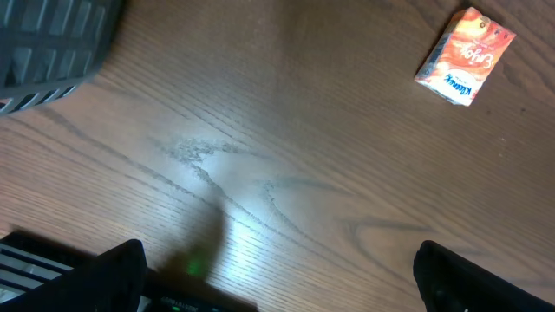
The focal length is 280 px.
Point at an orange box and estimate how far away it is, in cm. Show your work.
Position in the image: (461, 61)
Edge pixels: (438, 40), (489, 72)
Size in the image = √((489 − 438)² + (72 − 40)²) = 60 px
Real size ≈ 5.4 cm
Distance from the camera = focal length × real size ÷ size in the image = 280 × 5.4 ÷ 60 = 25.2 cm
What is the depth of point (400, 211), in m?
0.331
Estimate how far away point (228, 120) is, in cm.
29.6
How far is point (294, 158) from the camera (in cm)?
31.0
